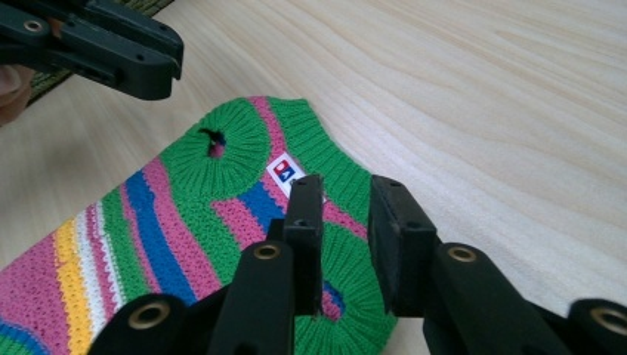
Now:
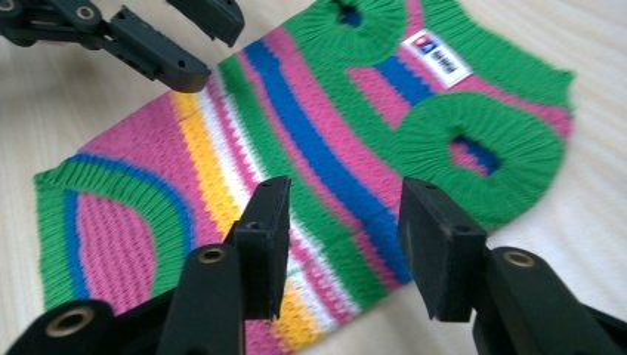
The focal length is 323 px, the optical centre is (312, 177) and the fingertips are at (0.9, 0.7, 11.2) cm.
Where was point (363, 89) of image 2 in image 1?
[227, 223]
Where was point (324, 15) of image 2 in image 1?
[196, 143]
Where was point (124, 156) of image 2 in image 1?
[1, 312]
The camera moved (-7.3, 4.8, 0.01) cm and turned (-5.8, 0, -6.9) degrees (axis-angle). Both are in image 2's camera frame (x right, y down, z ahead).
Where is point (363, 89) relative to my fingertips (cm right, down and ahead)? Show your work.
Match in image 1: (227, 223)
Lens distortion: small
Without the rotation = (227, 223) rotated by (5.8, 0, 6.9) degrees = (225, 180)
Shift in x = 225 - 363 = -138 px
Pixels from centre = 225 - 312 = -87 px
Depth = (focal length * move right - pixels from centre * move ahead) / shift = (323 * (-7.3) - (-87) * 0.01) / (-138) = (-2357.9 - (-0.87)) / (-138) = -2357.03 / (-138) = 17.1 cm
Right of the camera = (x - centre x) * depth / focal length = (363 - 312) * 17.1 / 323 = 2.7 cm
Down from the camera = (y - centre y) * depth / focal length = (89 - 177) * 17.1 / 323 = -4.7 cm
Offset = (right, down, depth) - fingertips = (2.7, -4.7, 17.1) - (0.9, 0.7, 11.2) = (1.8, -5.4, 5.9) cm
Between the fingers? no
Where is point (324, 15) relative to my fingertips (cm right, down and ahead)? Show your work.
Match in image 1: (196, 143)
Lens distortion: small
Without the rotation = (196, 143) rotated by (5.8, 0, 6.9) degrees = (201, 95)
Shift in x = 201 - 324 = -123 px
Pixels from centre = 201 - 312 = -111 px
Depth = (focal length * move right - pixels from centre * move ahead) / shift = (323 * (-7.3) - (-111) * 0.01) / (-123) = (-2357.9 - (-1.11)) / (-123) = -2356.79 / (-123) = 19.2 cm
Right of the camera = (x - centre x) * depth / focal length = (324 - 312) * 19.2 / 323 = 0.7 cm
Down from the camera = (y - centre y) * depth / focal length = (15 - 177) * 19.2 / 323 = -9.6 cm
Offset = (right, down, depth) - fingertips = (0.7, -9.6, 19.2) - (0.9, 0.7, 11.2) = (-0.2, -10.3, 8.0) cm
Between the fingers? no
